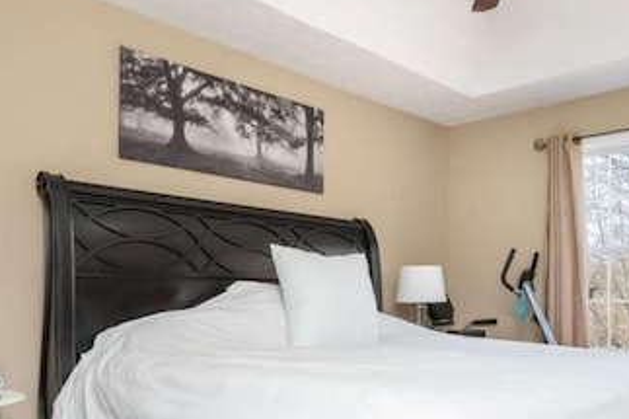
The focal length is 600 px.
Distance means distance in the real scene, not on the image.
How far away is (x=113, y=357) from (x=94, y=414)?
0.24 metres

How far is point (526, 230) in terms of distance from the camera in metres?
4.75

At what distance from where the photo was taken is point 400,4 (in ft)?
12.7

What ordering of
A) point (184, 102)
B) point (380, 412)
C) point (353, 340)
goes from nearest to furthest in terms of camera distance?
point (380, 412) < point (353, 340) < point (184, 102)

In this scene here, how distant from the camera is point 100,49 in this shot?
3.30 meters

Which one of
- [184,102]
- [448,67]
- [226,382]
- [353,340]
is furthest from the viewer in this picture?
[448,67]

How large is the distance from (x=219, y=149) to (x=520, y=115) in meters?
2.62

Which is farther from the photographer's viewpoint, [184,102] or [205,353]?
[184,102]

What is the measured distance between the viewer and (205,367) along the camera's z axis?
7.20ft

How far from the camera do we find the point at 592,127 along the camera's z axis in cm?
448

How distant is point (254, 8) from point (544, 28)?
6.77 feet

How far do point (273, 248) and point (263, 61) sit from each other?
4.52 feet

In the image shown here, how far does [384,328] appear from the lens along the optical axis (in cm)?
352

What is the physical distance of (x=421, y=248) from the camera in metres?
5.07

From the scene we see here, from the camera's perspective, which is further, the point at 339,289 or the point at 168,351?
the point at 339,289

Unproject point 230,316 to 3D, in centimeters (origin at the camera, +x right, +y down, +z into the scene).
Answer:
(-40, 52, 292)

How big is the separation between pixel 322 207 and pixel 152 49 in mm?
1483

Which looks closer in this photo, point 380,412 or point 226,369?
point 380,412

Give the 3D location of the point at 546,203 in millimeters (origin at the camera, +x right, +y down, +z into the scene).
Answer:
(1845, -44, 4640)

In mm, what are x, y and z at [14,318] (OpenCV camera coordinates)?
(-1375, 515, 2880)

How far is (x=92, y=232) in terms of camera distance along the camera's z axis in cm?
304

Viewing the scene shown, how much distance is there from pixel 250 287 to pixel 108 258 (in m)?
0.72

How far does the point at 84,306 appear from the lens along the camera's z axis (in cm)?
294
